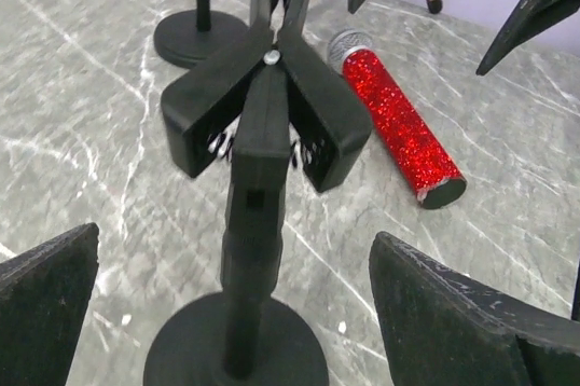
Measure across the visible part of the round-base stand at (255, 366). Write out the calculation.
Actual span ≈ 10.7 cm
Edges: (146, 366), (326, 366)
Apparent span = 326 − 146 = 180 px
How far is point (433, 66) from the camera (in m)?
0.549
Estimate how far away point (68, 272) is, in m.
0.126
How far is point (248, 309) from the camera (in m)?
0.205
